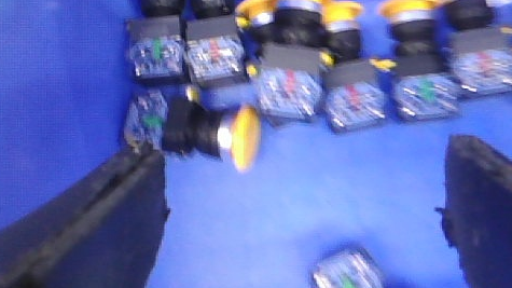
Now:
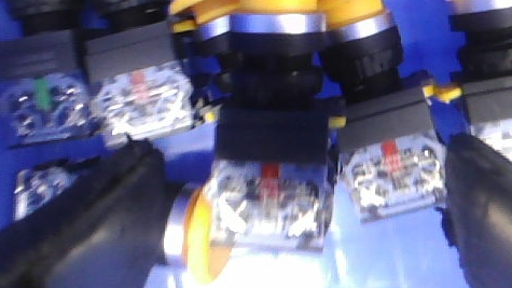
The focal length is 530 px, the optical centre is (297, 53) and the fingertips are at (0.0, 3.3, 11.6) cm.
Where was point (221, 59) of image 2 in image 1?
[261, 39]
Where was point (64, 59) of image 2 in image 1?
[172, 30]
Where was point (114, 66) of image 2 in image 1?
[201, 35]
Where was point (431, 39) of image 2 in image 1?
[376, 49]
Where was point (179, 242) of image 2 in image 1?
[228, 141]
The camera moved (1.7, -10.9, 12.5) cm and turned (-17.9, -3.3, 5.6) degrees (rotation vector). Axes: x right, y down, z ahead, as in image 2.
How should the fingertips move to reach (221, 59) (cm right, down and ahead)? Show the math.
In image 1: (261, 39)
Lens distortion: small
Corrected for the turn = (261, 39) rotated by (17.9, 3.3, -5.6) degrees = (281, -131)
Disparity in y = -131 - 59 = -190 px
Pixels from centre = -131 - 53 = -184 px
Depth = (focal length * move down - pixels from centre * move ahead) / disparity = (530 * (-10.9) - (-184) * 12.5) / (-190) = (-5777 - (-2300)) / (-190) = -3477 / (-190) = 18.3 cm
Right of the camera = (x - centre x) * depth / focal length = (221 - 297) * 18.3 / 530 = -2.6 cm
Down from the camera = (y - centre y) * depth / focal length = (59 - 53) * 18.3 / 530 = 0.2 cm
From the fingertips = (right, down, depth) - fingertips = (-2.6, 0.2, 18.3) - (0.0, 3.3, 11.6) = (-2.6, -3.1, 6.7) cm
Is that point where the fingertips would close? no
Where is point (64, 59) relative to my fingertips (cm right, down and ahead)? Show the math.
In image 1: (172, 30)
Lens distortion: small
Corrected for the turn = (172, 30) rotated by (17.9, 3.3, -5.6) degrees = (187, -130)
Disparity in y = -130 - 59 = -189 px
Pixels from centre = -130 - 53 = -183 px
Depth = (focal length * move down - pixels from centre * move ahead) / disparity = (530 * (-10.9) - (-183) * 12.5) / (-189) = (-5777 - (-2287.5)) / (-189) = -3489.5 / (-189) = 18.5 cm
Right of the camera = (x - centre x) * depth / focal length = (64 - 297) * 18.5 / 530 = -8.1 cm
Down from the camera = (y - centre y) * depth / focal length = (59 - 53) * 18.5 / 530 = 0.2 cm
From the fingertips = (right, down, depth) - fingertips = (-8.1, 0.2, 18.5) - (0.0, 3.3, 11.6) = (-8.1, -3.1, 6.9) cm
Is that point where the fingertips would close? no
